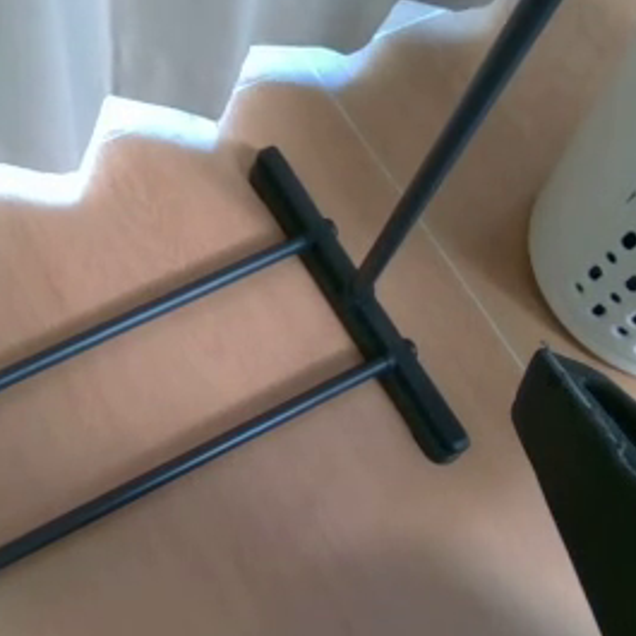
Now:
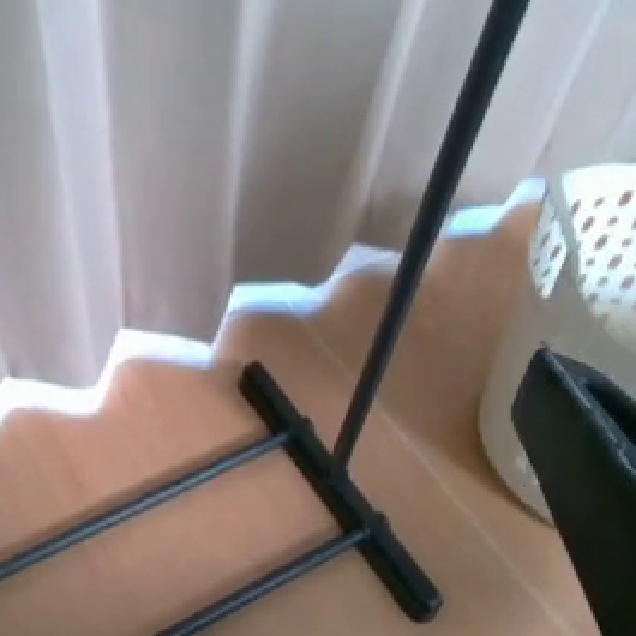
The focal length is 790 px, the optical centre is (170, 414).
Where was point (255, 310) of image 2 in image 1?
[274, 80]
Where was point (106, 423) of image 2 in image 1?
[90, 216]
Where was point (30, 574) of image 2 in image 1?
[2, 399]
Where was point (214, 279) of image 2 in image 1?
[227, 41]
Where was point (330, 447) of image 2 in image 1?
[356, 260]
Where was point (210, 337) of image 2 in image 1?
[217, 111]
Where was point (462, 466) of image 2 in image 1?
[503, 285]
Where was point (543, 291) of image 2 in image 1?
out of view
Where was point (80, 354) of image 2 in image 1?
[58, 132]
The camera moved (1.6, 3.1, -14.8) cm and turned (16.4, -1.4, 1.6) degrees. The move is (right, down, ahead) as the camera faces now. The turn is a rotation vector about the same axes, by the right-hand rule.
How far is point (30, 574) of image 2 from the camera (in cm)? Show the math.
In image 1: (2, 399)
Lens distortion: small
Without the rotation = (2, 399) rotated by (-16.4, 1.4, -1.6) degrees = (19, 634)
Shift in y = 634 - 574 = 60 px
Pixels from centre = 634 - 414 = 220 px
Depth = (focal length * move down - pixels from centre * move ahead) / shift = (790 * 3.1 - 220 * (-14.8)) / 60 = (2449 - (-3256)) / 60 = 5705 / 60 = 95.1 cm
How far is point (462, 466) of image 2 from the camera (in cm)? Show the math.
In image 1: (503, 285)
Lens distortion: small
Without the rotation = (503, 285) rotated by (-16.4, 1.4, -1.6) degrees = (523, 503)
Shift in x = 523 - 462 = 61 px
Pixels from centre = 523 - 170 = 353 px
Depth = (focal length * move right - pixels from centre * move ahead) / shift = (790 * 1.6 - 353 * (-14.8)) / 61 = (1264 - (-5224.4)) / 61 = 6488.4 / 61 = 106.4 cm
